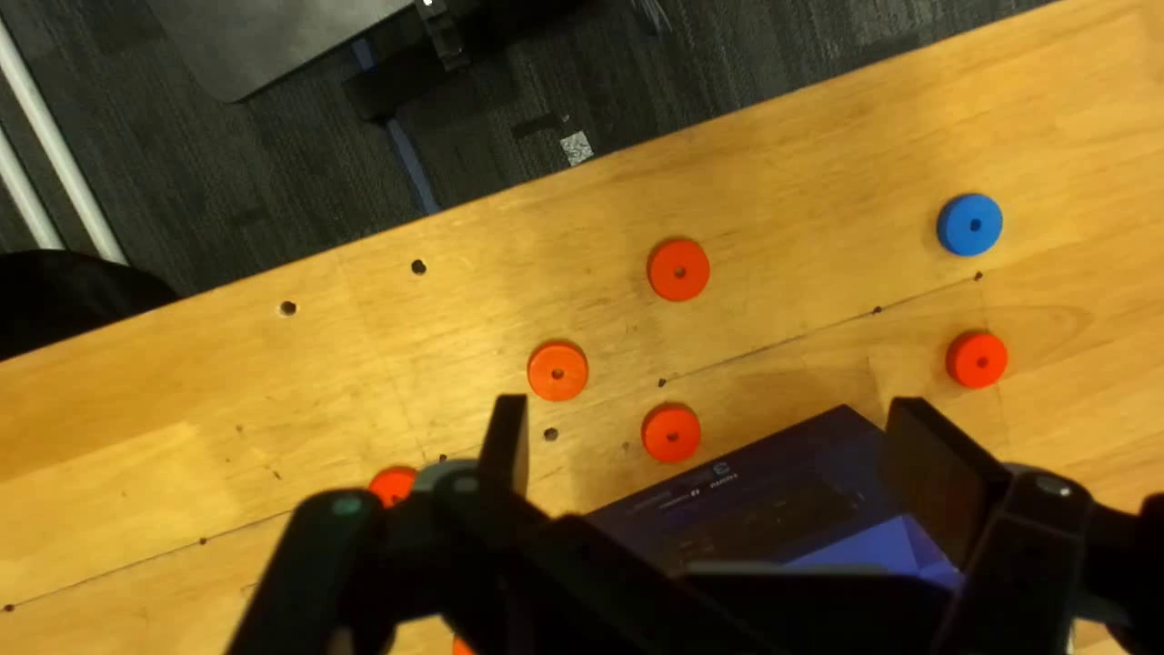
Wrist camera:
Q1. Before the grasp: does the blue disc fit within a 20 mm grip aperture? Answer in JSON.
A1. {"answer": false}

